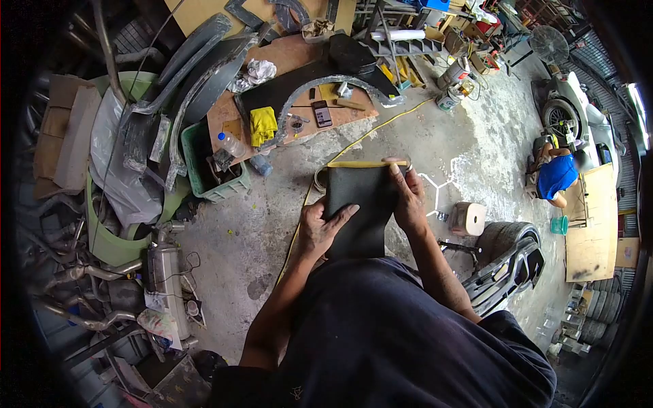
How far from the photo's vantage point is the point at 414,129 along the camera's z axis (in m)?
1.579

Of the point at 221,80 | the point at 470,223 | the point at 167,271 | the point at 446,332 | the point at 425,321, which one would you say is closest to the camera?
the point at 446,332

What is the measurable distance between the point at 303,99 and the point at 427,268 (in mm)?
1040

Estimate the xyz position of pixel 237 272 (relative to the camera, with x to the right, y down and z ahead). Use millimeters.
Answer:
(-740, 522, 1371)

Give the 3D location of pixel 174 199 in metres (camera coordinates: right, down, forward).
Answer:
(-1.195, -0.022, 1.202)

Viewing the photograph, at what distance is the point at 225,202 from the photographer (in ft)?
4.537

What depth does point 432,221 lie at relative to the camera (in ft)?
5.102

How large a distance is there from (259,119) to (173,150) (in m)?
0.484

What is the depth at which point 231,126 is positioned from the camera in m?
1.008

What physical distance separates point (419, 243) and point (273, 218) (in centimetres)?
121.2

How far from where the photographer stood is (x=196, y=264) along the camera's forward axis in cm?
135.5

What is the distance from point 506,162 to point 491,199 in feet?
1.853

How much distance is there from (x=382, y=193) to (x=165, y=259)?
1521 millimetres

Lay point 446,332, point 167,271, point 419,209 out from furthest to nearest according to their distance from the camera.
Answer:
1. point 167,271
2. point 419,209
3. point 446,332

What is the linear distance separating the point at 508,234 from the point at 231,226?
214.8 cm

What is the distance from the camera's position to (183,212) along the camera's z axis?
130.2 centimetres

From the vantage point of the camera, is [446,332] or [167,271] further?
[167,271]

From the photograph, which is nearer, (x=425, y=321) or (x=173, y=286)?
(x=425, y=321)

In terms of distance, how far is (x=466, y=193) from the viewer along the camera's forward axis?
1.580 m

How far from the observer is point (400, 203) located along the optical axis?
0.348 meters

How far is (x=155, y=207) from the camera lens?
1.011 m

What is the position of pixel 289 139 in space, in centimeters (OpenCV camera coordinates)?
(-24.5, -32.7, 103.3)
